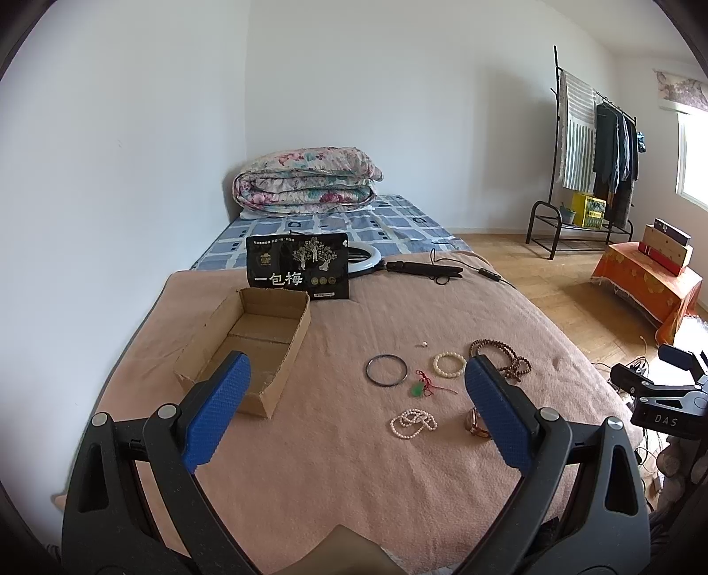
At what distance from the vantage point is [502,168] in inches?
72.38

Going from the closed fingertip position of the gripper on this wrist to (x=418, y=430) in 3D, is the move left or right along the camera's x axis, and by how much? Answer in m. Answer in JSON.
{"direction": "right", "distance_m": 0.089}

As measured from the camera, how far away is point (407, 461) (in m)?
0.289

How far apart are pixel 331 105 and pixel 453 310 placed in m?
1.562

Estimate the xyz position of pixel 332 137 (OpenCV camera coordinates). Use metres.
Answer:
(-0.150, -0.927, 1.620)

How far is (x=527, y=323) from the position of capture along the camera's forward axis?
0.529 m

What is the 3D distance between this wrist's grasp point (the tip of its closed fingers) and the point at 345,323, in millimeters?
427

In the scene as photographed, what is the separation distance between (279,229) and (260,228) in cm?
10.6

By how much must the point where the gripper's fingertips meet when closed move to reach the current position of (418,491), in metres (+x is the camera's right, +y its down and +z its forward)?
(0.077, 0.223, 0.118)

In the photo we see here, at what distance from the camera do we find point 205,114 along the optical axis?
0.864 m

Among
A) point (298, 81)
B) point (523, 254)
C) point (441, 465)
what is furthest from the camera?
point (523, 254)

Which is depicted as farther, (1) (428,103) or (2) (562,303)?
(1) (428,103)

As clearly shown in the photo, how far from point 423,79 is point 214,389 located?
2.056 metres

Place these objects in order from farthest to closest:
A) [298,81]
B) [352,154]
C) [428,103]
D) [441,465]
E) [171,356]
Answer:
[428,103] → [298,81] → [352,154] → [171,356] → [441,465]

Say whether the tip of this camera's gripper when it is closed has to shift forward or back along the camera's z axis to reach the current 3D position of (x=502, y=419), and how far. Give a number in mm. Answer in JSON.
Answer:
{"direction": "back", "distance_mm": 55}

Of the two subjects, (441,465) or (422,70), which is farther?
(422,70)

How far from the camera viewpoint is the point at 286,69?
1339 millimetres

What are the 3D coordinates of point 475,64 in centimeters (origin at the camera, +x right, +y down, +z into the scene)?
(90.6, -160.8, 141.5)

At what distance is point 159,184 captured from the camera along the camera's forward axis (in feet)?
1.990

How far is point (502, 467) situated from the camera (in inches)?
10.20

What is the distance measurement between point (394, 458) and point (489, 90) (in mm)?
2292

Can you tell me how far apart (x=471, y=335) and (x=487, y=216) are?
1.860 metres

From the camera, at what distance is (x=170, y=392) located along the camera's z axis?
0.359 metres

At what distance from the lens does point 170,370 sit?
0.400m

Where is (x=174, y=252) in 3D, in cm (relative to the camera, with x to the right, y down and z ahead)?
(-56.9, -8.4, 72.0)

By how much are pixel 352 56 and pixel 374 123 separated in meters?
0.514
